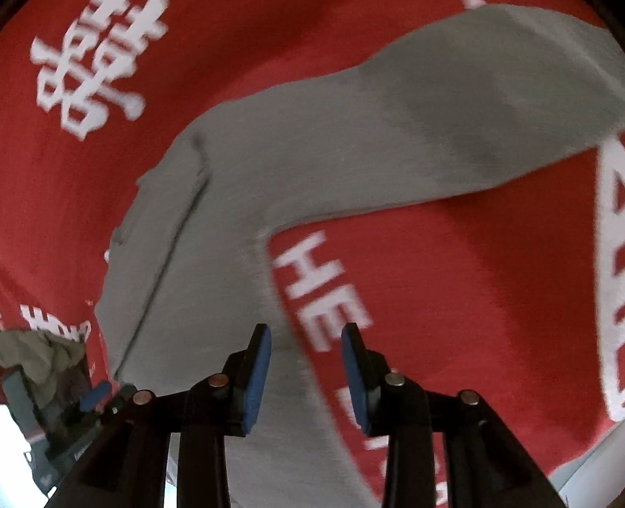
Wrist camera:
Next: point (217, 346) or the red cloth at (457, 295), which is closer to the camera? the red cloth at (457, 295)
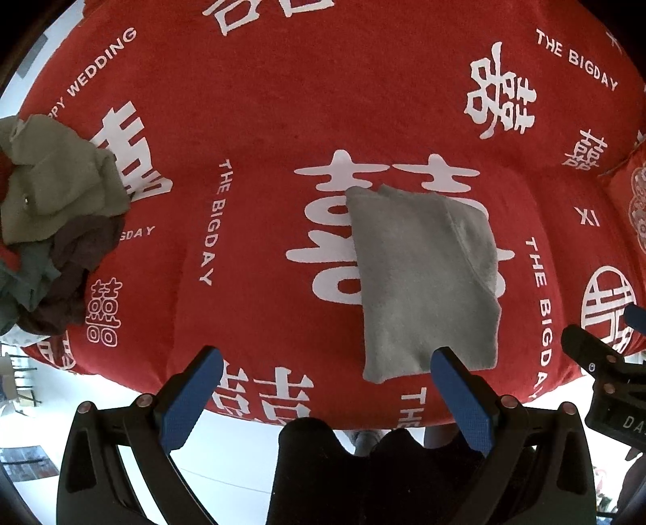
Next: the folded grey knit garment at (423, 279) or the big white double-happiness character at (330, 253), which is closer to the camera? the folded grey knit garment
